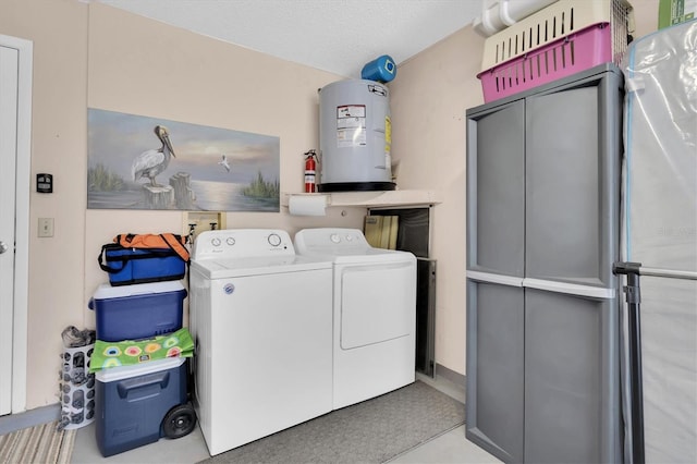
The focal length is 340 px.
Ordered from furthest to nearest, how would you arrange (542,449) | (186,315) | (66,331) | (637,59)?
(186,315), (66,331), (542,449), (637,59)

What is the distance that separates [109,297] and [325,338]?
1.22 meters

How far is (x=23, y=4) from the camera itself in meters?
1.93

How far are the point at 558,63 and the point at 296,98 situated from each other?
1948 millimetres

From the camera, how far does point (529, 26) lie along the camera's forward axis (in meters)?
1.64

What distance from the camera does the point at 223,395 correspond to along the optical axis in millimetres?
1730

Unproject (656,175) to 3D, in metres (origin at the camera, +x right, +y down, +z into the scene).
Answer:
(1.14, -0.21, 1.25)

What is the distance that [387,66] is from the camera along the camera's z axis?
2.66 m

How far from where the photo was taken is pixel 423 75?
9.00 feet

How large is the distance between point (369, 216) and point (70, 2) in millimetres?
2540

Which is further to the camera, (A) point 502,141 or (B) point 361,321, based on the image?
(B) point 361,321

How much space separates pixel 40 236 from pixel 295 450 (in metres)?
1.89

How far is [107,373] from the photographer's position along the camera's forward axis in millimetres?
1713

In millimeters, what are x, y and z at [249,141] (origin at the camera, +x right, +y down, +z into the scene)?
(-764, -704, 2627)

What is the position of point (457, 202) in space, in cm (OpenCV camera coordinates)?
(80, -22, 247)

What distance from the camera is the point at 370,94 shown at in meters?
2.53

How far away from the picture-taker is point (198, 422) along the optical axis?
2.01 m

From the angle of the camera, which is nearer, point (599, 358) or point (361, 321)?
point (599, 358)

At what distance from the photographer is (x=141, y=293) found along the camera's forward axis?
1942mm

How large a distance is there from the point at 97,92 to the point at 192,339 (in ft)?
5.39

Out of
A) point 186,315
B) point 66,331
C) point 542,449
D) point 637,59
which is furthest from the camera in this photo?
point 186,315

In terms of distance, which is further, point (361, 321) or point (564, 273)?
point (361, 321)

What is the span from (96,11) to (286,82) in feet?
4.17
